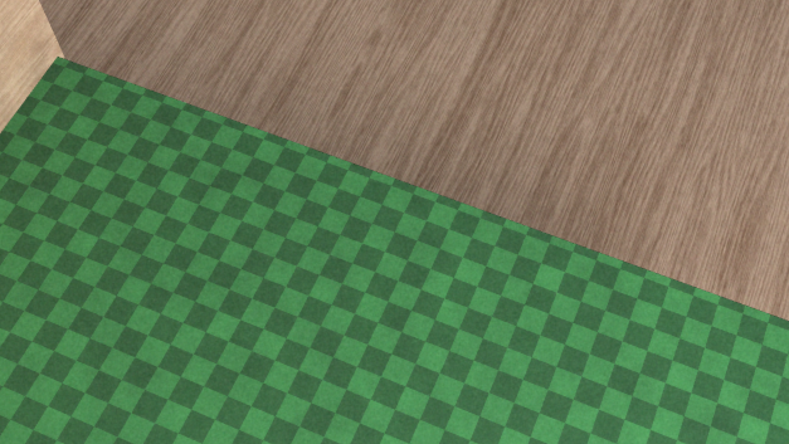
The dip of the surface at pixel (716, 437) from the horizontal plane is 0°.
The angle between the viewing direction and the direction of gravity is 30°.
